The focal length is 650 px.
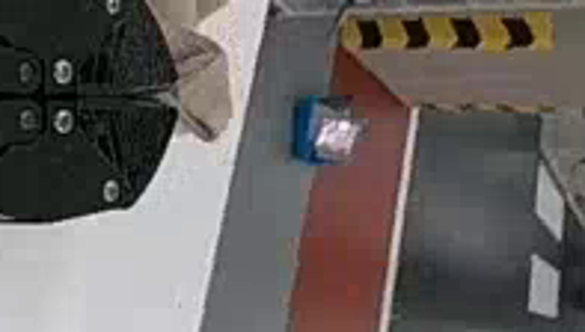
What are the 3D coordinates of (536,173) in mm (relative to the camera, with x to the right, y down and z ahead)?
(2444, 85, 6240)

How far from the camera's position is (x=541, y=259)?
6668mm

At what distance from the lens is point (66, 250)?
445mm

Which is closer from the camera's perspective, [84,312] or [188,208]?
[84,312]

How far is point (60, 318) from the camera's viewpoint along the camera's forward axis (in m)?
0.448

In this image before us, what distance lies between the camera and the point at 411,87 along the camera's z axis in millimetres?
2839

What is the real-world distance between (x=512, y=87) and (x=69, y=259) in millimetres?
2414

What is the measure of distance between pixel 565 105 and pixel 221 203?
2.428 metres

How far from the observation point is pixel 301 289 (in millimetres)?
2382

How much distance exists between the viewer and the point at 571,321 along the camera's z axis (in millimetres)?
8609

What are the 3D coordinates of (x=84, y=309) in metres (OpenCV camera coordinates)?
(-0.133, 0.093, 0.462)

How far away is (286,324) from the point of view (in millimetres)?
2294

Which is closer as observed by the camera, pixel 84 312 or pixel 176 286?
pixel 84 312

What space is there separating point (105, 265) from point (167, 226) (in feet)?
0.202

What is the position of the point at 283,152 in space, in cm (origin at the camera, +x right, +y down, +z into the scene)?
(-2.1, -4.8, 218.4)

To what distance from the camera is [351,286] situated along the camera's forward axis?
9.012 feet

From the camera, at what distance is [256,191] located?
206.7 centimetres

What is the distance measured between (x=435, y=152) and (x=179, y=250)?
10.433ft

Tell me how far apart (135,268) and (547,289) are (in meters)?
7.197

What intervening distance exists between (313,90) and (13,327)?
6.409 feet
